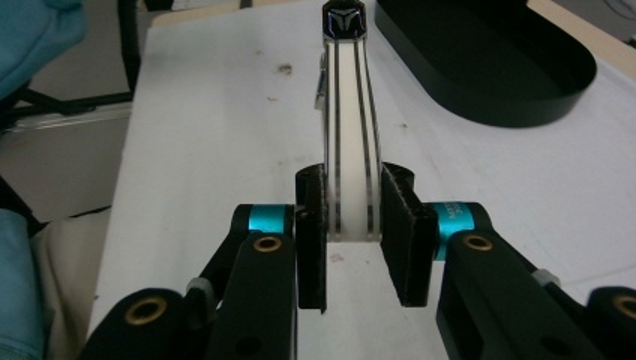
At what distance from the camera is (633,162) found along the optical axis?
0.26 metres

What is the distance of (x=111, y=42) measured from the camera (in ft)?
5.50

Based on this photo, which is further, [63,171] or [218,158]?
[63,171]

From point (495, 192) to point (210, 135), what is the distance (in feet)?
0.82

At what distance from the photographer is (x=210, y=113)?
33.0 centimetres

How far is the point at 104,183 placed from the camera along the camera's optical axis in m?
1.08

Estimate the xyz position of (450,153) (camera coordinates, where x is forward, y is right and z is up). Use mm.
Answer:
(278, 113, 22)

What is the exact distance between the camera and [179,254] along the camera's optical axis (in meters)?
0.23

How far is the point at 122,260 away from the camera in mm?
230

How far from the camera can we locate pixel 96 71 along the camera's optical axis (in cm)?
150.7

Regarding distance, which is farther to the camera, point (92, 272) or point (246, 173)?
point (92, 272)

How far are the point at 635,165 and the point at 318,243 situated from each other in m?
0.32

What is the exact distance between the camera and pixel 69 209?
40.10 inches

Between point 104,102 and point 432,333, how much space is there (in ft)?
5.08

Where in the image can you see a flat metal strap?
(348,128)

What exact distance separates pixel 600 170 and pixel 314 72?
0.909ft

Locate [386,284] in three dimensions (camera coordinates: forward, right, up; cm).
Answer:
(21.0, 4.4, -6.7)

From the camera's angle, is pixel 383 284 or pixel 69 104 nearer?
pixel 383 284
